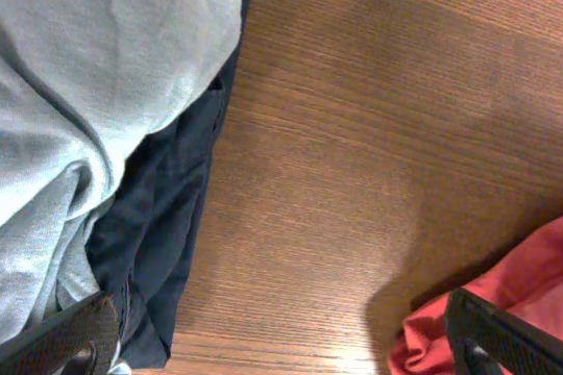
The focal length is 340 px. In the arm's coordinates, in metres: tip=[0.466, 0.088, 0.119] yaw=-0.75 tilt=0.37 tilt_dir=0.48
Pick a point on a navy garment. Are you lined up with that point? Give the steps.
Navy garment: at (128, 265)
Spot straight below the gripper: (256, 220)
Offset right in the picture ≈ -0.057 m
Offset up in the picture ≈ -0.004 m
Picture right, in the arm's axes = (cos(yaw), sin(yaw)) = (cos(-0.75), sin(-0.75)) = (0.732, -0.682)
Picture up, in the arm's axes = (-sin(yaw), cos(yaw)) = (0.682, 0.732)
Move = offset right · picture right + offset up · picture up = -0.057 · (0.732, -0.682) + (-0.004) · (0.682, 0.732) = (-0.044, 0.036) m
Target = tip + move = (0.466, 0.088) + (-0.044, 0.036) = (0.422, 0.124) m
Distance to move = √((-0.044)² + 0.036²) = 0.057 m
Lined up (within 0.02 m)? 0.057 ≥ 0.02, so no
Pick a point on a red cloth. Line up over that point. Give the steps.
Red cloth: at (549, 282)
Spot straight below the gripper: (256, 220)
Offset right in the picture ≈ 0.191 m
Offset up in the picture ≈ -0.039 m
Picture right, in the arm's axes = (cos(yaw), sin(yaw)) = (cos(-0.75), sin(-0.75)) = (0.732, -0.682)
Picture up, in the arm's axes = (-sin(yaw), cos(yaw)) = (0.682, 0.732)
Move = offset right · picture right + offset up · picture up = 0.191 · (0.732, -0.682) + (-0.039) · (0.682, 0.732) = (0.113, -0.159) m
Target = tip + move = (0.466, 0.088) + (0.113, -0.159) = (0.579, -0.071) m
Distance to move = √(0.113² + (-0.159)²) = 0.195 m
Lined up before moving (within 0.02 m)? 0.195 ≥ 0.02, so no
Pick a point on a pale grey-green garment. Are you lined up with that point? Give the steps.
Pale grey-green garment: at (77, 72)
Spot straight below the gripper: (256, 220)
Offset right in the picture ≈ -0.065 m
Offset up in the picture ≈ 0.070 m
Picture right, in the arm's axes = (cos(yaw), sin(yaw)) = (cos(-0.75), sin(-0.75)) = (0.732, -0.682)
Picture up, in the arm's axes = (-sin(yaw), cos(yaw)) = (0.682, 0.732)
Move = offset right · picture right + offset up · picture up = -0.065 · (0.732, -0.682) + 0.070 · (0.682, 0.732) = (0.000, 0.096) m
Target = tip + move = (0.466, 0.088) + (0.000, 0.096) = (0.466, 0.184) m
Distance to move = √(0.000² + 0.096²) = 0.096 m
Lined up (within 0.02 m)? 0.096 ≥ 0.02, so no
